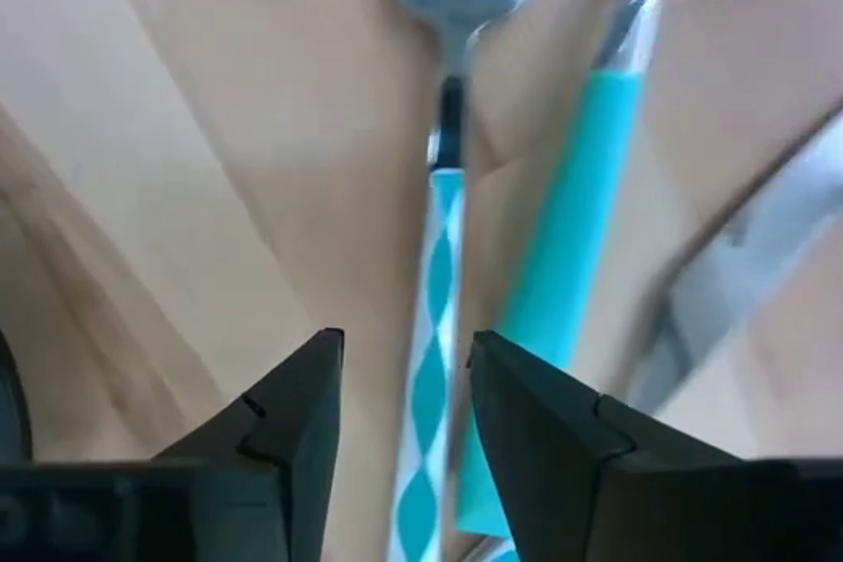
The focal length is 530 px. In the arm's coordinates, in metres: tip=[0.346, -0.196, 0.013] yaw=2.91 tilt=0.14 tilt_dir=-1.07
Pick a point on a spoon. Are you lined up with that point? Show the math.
Spoon: at (430, 288)
Where the gripper would land: (415, 327)
Offset right in the image ~ 0.004 m
Offset up in the image ~ 0.010 m
Image right, in the arm's axes = (cos(yaw), sin(yaw)) = (cos(2.91), sin(2.91)) = (-0.973, 0.230)
Image up, in the arm's axes = (-sin(yaw), cos(yaw)) = (-0.230, -0.973)
Move = offset right * image right + offset up * image up = 0.004 * (-0.973, 0.230) + 0.010 * (-0.230, -0.973) = (-0.006, -0.009) m
Target = tip + move = (0.346, -0.196) + (-0.006, -0.009) = (0.340, -0.205) m
Distance to move = sqrt((-0.006)**2 + (-0.009)**2) = 0.011 m
Lined up (within 0.02 m)? 0.011 < 0.02, so yes
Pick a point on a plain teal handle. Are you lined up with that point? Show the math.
Plain teal handle: at (562, 257)
Where the gripper would land: (415, 327)
Offset right in the image ~ 0.033 m
Offset up in the image ~ 0.019 m
Image right, in the arm's axes = (cos(yaw), sin(yaw)) = (cos(2.91), sin(2.91)) = (-0.973, 0.230)
Image up, in the arm's axes = (-sin(yaw), cos(yaw)) = (-0.230, -0.973)
Move = offset right * image right + offset up * image up = 0.033 * (-0.973, 0.230) + 0.019 * (-0.230, -0.973) = (-0.036, -0.011) m
Target = tip + move = (0.346, -0.196) + (-0.036, -0.011) = (0.310, -0.207) m
Distance to move = sqrt((-0.036)**2 + (-0.011)**2) = 0.038 m
Lined up (within 0.02 m)? 0.038 >= 0.02, so no
